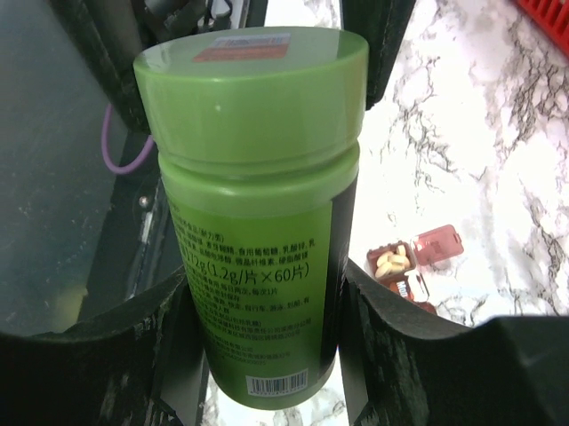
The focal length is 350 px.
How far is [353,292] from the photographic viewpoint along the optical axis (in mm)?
103

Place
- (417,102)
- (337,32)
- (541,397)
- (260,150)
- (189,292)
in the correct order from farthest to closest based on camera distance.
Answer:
1. (417,102)
2. (189,292)
3. (337,32)
4. (260,150)
5. (541,397)

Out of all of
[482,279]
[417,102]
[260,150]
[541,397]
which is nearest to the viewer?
[541,397]

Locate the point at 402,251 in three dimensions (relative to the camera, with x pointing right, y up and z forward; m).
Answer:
(0.105, -0.033, 0.317)

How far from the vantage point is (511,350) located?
0.119 feet

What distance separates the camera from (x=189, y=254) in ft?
0.280

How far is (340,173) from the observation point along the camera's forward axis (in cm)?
7.3

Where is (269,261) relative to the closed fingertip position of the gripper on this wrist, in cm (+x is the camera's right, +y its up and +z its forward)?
(0.2, 0.9, -7.1)

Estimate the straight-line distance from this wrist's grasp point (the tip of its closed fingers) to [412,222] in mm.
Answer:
233

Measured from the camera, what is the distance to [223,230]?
0.073 m

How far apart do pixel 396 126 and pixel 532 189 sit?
145 mm

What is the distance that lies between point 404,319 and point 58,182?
0.497m

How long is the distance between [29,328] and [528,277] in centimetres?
51.1

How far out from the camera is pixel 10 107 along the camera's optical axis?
521 millimetres

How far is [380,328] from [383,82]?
0.188ft

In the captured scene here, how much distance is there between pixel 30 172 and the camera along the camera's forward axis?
466mm

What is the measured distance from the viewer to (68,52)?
1.765 feet

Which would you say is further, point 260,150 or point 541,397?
point 260,150

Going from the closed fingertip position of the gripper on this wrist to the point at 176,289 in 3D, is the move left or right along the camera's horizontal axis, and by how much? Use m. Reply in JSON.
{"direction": "left", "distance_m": 0.026}

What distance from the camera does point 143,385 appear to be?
75 mm

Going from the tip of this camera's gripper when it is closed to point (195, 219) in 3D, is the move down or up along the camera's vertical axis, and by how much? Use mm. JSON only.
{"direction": "up", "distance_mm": 19}

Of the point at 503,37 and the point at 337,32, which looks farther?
the point at 503,37

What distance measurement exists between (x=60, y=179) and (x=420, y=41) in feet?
1.591

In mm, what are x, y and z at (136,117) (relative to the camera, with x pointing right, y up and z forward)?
(-35, 22, 80)

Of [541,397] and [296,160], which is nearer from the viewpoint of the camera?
[541,397]

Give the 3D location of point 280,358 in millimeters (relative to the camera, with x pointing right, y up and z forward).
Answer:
(-2, -41, 100)

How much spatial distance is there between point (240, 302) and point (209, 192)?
0.105ft
